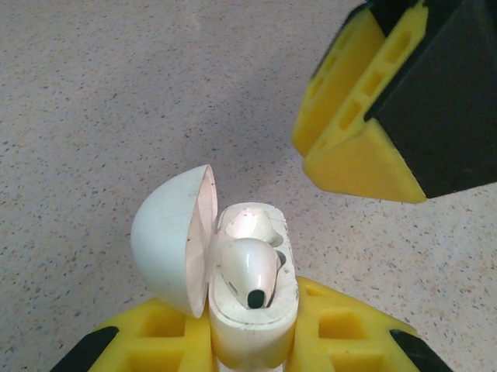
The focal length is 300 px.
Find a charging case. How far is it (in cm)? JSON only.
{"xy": [178, 232], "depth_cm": 6.1}
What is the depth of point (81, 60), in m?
0.346
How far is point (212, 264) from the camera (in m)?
0.073
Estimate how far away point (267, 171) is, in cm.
28.3
